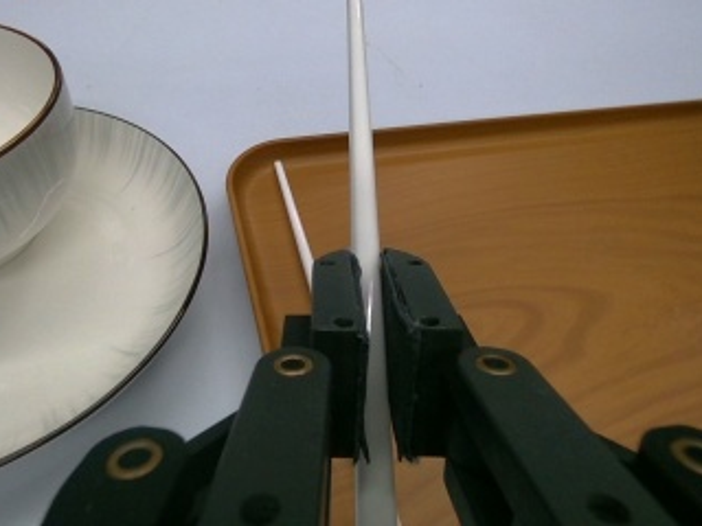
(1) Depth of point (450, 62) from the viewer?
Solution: Somewhere near 357 millimetres.
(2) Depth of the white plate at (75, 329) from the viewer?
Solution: Somewhere near 173 millimetres.
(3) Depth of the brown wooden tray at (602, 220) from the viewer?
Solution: Somewhere near 260 millimetres.
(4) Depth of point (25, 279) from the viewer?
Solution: Somewhere near 183 millimetres.
